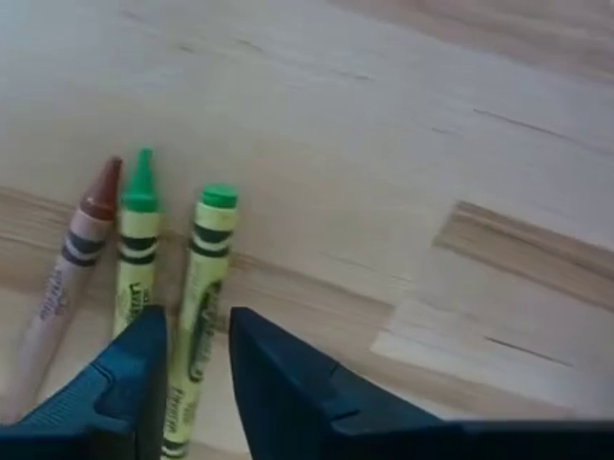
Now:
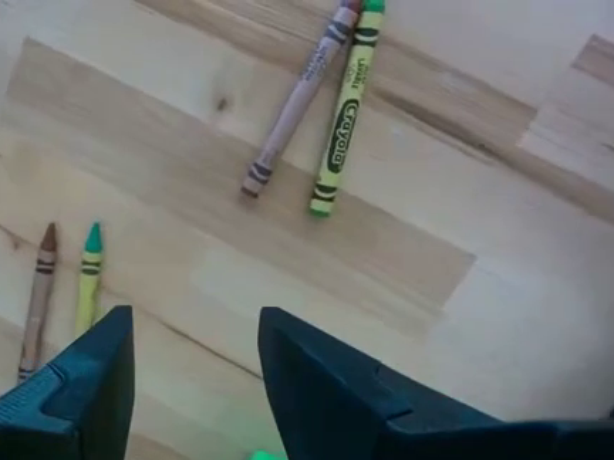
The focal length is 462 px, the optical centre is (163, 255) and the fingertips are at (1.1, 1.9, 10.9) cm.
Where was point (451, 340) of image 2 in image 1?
out of view
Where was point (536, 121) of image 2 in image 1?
[394, 319]
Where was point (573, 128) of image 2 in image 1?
[443, 322]
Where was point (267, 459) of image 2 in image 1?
out of view
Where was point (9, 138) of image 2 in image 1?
out of view
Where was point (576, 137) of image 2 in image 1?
[447, 332]
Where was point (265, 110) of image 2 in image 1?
out of view
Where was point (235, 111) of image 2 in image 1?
out of view
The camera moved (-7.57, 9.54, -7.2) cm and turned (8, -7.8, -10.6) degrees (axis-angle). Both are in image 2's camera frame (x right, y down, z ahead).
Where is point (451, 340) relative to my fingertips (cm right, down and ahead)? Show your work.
Same point in image 1: out of view, so can't triangulate
Estimated depth ≈ 20.3 cm
Right of the camera ≈ 12.8 cm
Down from the camera ≈ 3.8 cm
From the fingertips = (right, down, depth) - fingertips = (12.8, 3.8, 20.3) - (1.1, 1.9, 10.9) = (11.7, 1.9, 9.4) cm
Between the fingers? no
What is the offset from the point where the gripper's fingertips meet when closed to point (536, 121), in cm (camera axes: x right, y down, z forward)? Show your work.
Same point in image 1: (394, 319)
Lens distortion: small
Without the rotation = (394, 319) rotated by (-8, 7.8, 10.6) degrees = (465, 448)
Disparity in y = 448 - 121 = 327 px
Pixels from centre = 448 - 255 = 193 px
Depth = (focal length * move down - pixels from centre * move ahead) / disparity = (462 * 9.54 - 193 * (-7.2)) / 327 = (4407.48 - (-1389.6)) / 327 = 5797.08 / 327 = 17.7 cm
Right of the camera ≈ 14.5 cm
Down from the camera ≈ -5.2 cm
From the fingertips = (right, down, depth) - fingertips = (14.5, -5.2, 17.7) - (1.1, 1.9, 10.9) = (13.4, -7.1, 6.8) cm
Between the fingers? no
